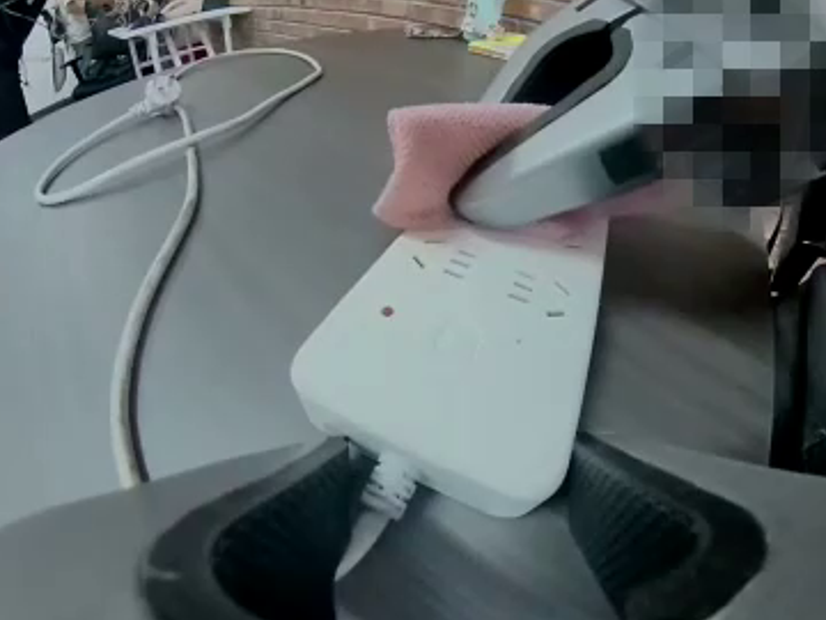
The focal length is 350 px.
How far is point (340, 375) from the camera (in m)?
0.093
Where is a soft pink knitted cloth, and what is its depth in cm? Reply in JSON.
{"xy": [427, 159], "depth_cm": 11.8}
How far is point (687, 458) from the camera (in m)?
0.061
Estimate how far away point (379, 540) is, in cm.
8.4
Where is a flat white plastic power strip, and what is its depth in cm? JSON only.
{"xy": [462, 357], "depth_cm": 10.2}
